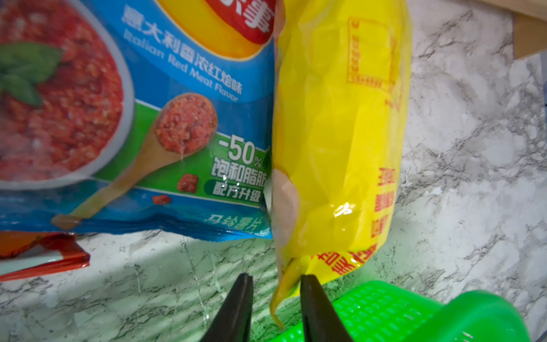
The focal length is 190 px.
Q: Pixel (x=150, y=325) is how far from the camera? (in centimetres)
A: It's 14.7 cm away.
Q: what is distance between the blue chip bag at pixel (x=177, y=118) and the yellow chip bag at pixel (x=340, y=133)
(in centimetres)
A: Close to 7.0 cm.
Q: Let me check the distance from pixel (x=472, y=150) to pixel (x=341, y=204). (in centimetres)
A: roughly 31.6 cm
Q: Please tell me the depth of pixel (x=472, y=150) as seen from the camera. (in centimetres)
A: It's 26.9 cm away.
